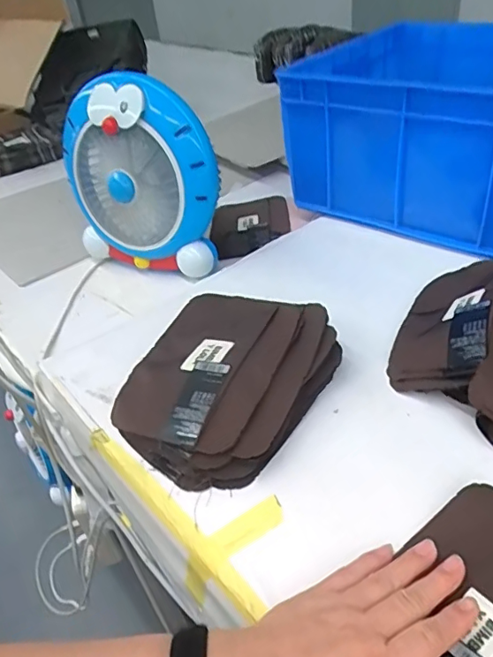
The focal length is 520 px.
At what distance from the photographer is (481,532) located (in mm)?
380

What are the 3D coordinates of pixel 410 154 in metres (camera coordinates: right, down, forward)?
(0.214, -0.228, 0.681)

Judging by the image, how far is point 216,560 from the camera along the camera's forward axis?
392 mm

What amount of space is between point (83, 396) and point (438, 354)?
0.357 m

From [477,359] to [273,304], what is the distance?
8.39 inches

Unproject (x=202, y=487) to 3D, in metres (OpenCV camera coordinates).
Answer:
(-0.036, 0.133, 0.434)

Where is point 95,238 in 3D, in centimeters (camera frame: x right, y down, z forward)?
(-22.6, -13.5, 78.3)

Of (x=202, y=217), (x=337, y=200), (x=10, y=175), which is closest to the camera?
(x=202, y=217)

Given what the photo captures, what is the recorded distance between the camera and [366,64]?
2.891 feet

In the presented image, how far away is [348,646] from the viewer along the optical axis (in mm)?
301

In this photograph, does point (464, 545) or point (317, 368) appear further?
point (317, 368)

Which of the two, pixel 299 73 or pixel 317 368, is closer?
pixel 317 368

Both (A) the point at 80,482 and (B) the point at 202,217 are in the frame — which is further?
(B) the point at 202,217

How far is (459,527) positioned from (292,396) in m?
0.170

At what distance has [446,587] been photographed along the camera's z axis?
342mm

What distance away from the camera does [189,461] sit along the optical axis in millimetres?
429

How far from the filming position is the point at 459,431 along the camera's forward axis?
45.5 centimetres

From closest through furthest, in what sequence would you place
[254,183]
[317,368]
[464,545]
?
1. [464,545]
2. [317,368]
3. [254,183]

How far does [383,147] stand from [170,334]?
39.4 cm

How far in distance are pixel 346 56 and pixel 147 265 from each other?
46.1 centimetres

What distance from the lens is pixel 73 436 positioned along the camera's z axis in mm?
574

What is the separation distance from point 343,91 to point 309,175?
0.466 feet

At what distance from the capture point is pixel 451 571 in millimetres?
350
